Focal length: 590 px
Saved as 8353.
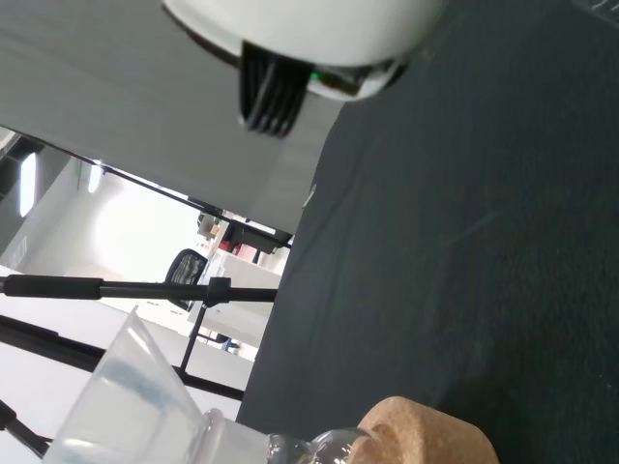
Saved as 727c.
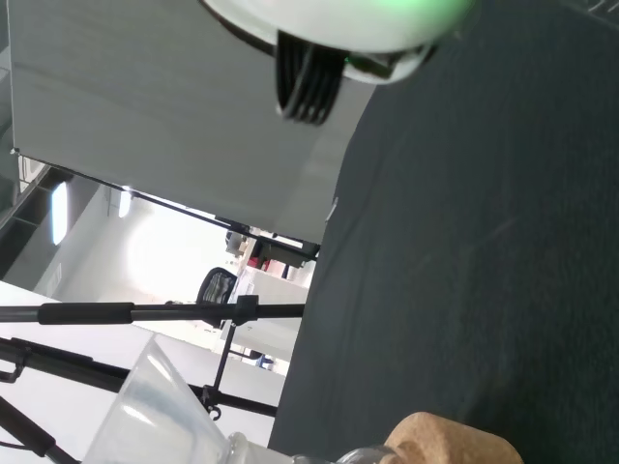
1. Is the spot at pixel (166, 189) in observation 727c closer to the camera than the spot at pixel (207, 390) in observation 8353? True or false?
false
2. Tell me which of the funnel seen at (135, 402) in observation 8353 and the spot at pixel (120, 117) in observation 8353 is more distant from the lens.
the spot at pixel (120, 117) in observation 8353
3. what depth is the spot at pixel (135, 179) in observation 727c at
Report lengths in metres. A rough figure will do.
2.0 m
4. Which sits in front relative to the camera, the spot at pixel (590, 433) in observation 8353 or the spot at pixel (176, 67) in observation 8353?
the spot at pixel (590, 433) in observation 8353
